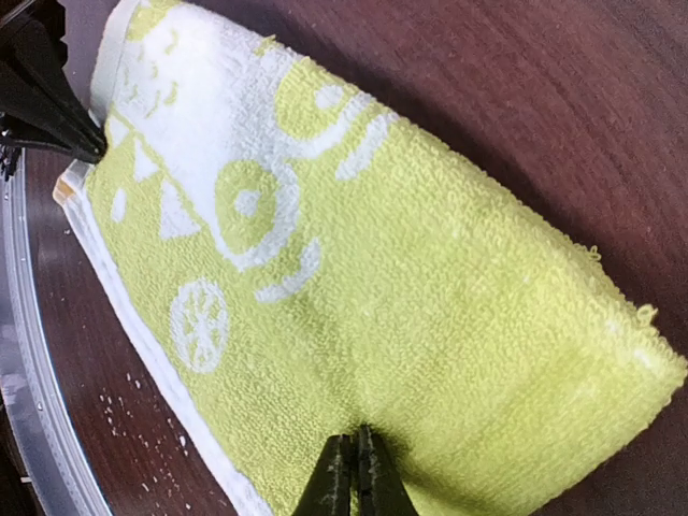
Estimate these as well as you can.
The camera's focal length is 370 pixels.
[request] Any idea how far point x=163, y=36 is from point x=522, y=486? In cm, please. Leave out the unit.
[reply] 18.7
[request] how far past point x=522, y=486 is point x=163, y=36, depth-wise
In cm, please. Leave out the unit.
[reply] 5.3
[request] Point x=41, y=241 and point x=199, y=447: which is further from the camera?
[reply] point x=41, y=241
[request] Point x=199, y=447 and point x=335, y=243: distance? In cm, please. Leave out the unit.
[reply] 9.5
